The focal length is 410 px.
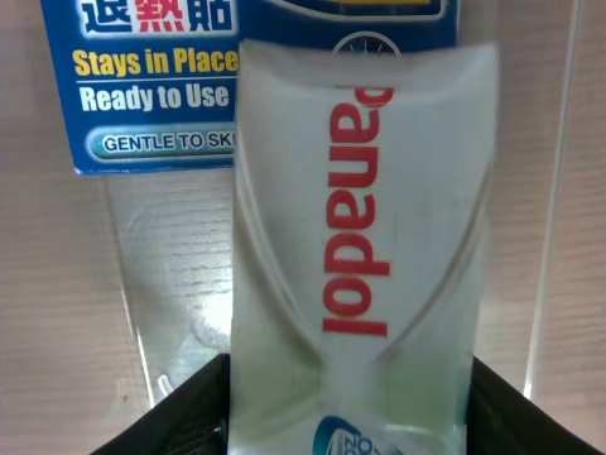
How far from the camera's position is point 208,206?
0.482 ft

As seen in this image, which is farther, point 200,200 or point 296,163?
point 200,200

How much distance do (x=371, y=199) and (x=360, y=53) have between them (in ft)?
0.177

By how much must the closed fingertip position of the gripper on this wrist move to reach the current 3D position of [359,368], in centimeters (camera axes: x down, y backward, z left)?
(-0.8, 1.9, -0.4)

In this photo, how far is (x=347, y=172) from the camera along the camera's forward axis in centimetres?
7.0

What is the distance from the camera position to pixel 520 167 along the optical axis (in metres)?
0.144

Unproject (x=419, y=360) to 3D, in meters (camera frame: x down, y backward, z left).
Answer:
(0.025, -0.075, -0.022)

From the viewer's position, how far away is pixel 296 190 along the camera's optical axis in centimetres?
7.2

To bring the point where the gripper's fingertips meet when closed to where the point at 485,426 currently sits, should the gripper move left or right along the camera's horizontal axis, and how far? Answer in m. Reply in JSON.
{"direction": "right", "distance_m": 0.027}

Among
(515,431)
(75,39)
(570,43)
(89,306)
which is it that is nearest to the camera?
(515,431)

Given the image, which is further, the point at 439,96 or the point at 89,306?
the point at 89,306

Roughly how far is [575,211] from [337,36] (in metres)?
0.113

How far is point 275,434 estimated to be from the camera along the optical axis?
81 mm

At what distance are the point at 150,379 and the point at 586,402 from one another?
0.619ft

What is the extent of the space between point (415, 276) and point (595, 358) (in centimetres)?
15.0

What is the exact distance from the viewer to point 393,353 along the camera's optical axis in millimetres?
75

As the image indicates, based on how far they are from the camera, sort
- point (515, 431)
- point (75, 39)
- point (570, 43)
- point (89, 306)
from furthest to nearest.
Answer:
point (89, 306), point (570, 43), point (75, 39), point (515, 431)

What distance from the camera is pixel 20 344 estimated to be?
0.163 m

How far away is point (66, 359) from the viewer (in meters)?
0.165

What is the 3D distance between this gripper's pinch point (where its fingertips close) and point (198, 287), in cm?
7.7

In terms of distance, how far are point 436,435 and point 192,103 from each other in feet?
0.313

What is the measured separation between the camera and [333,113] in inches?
2.71

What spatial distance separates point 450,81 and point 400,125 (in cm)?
1.2

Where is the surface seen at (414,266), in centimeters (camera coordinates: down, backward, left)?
(0.7, -7.2, -2.0)

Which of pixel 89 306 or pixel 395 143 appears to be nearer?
pixel 395 143

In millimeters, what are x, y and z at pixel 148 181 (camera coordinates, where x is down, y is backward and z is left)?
(-16, -145, 52)

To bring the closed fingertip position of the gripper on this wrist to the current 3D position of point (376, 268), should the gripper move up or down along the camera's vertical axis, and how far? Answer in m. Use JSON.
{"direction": "up", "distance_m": 0.027}
